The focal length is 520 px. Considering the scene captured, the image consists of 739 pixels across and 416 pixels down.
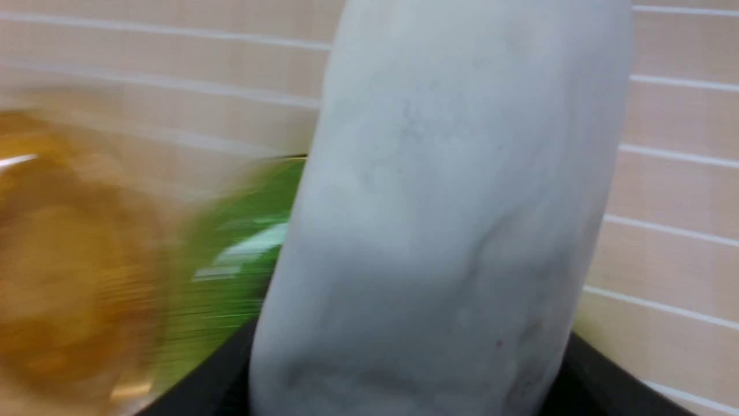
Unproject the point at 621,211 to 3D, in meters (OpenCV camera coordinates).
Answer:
(0.127, -0.003, 0.277)

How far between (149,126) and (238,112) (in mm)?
64

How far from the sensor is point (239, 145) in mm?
323

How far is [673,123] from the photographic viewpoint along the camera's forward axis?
0.275 metres

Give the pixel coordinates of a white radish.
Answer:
[444, 219]

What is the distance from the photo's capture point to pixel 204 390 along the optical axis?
3.33 inches

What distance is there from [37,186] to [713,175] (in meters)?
0.394

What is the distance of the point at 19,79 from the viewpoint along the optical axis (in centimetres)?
36.7

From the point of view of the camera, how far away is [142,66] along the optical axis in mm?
345

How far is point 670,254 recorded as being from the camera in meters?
0.270

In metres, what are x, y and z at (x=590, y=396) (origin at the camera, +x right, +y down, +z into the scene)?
(0.033, 0.028, 0.082)

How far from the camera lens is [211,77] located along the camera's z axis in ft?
1.097

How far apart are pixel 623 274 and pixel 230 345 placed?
233 millimetres

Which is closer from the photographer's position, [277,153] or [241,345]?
[241,345]

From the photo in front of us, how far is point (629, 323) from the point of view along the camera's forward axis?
0.271 metres

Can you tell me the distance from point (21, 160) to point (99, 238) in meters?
0.079

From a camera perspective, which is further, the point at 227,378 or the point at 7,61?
the point at 7,61

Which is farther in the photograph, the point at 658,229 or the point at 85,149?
the point at 85,149
